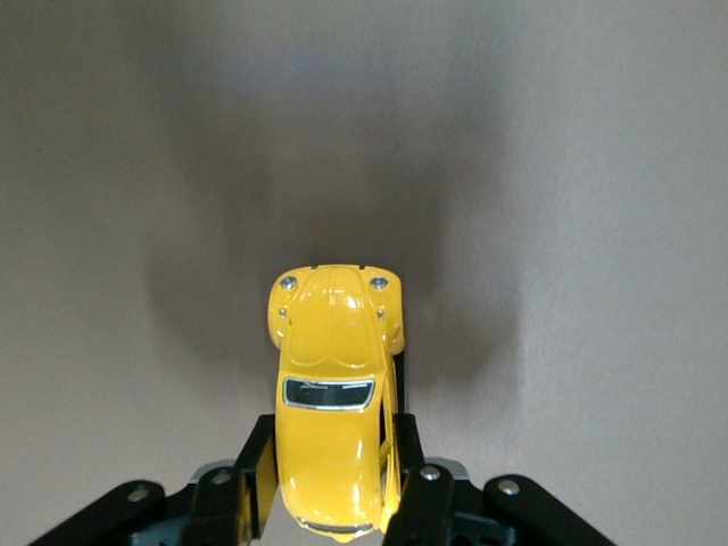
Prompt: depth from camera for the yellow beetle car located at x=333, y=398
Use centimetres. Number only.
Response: 12.6

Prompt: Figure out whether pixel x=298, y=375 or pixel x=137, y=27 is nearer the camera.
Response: pixel x=298, y=375

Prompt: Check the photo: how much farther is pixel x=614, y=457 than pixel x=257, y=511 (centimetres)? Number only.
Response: 3.8

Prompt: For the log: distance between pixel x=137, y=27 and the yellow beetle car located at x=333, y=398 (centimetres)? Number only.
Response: 14.5

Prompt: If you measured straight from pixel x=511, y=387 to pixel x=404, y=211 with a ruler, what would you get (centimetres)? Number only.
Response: 7.5

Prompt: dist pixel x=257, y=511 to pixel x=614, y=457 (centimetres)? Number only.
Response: 12.8

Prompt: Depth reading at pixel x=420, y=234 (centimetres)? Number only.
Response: 15.5

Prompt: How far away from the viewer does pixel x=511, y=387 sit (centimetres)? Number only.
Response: 16.1

